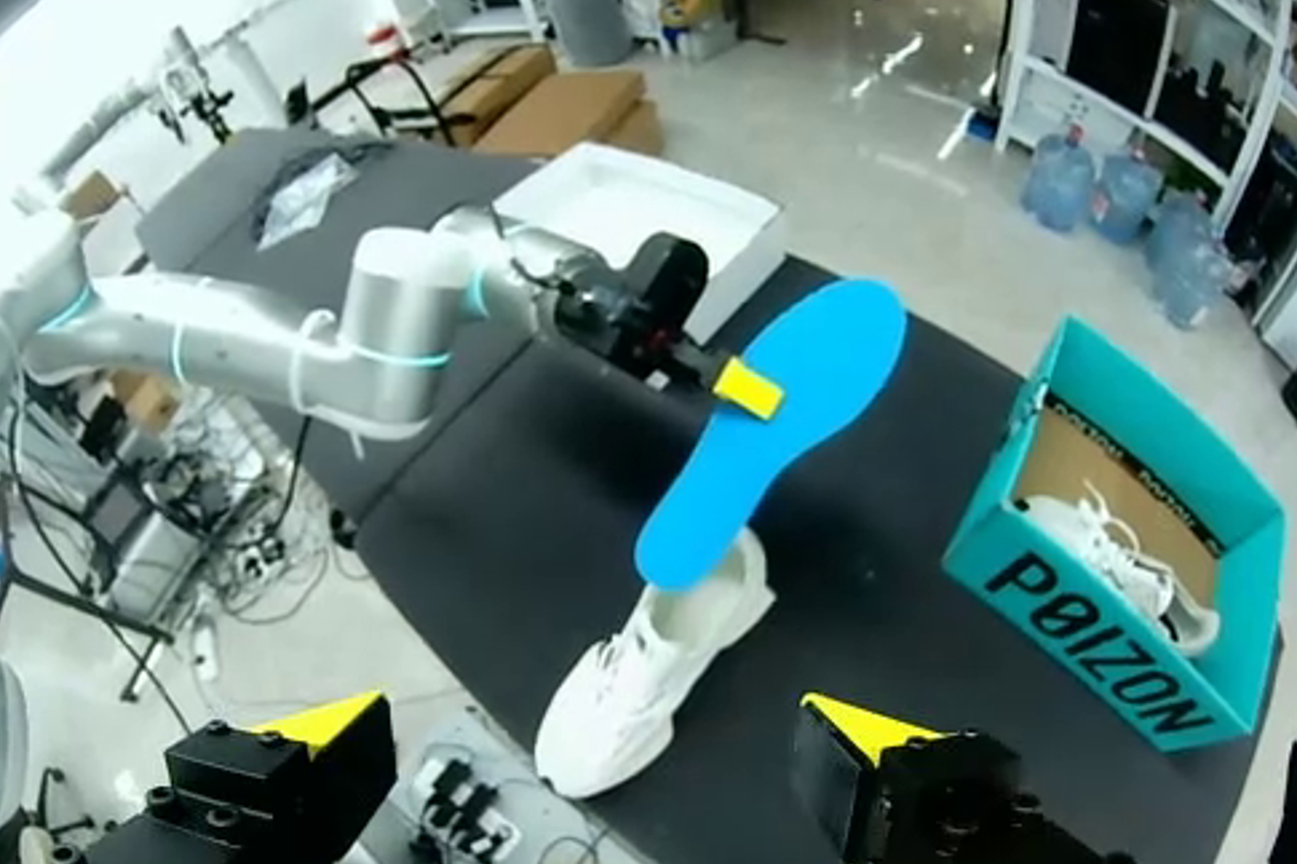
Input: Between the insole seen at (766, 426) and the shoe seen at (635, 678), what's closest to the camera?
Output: The insole.
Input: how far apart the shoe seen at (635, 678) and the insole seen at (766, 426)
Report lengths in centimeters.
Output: 21.5 cm.
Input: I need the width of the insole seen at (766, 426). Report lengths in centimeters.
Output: 7.1 cm.
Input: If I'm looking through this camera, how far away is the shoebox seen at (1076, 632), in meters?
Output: 0.385 m.
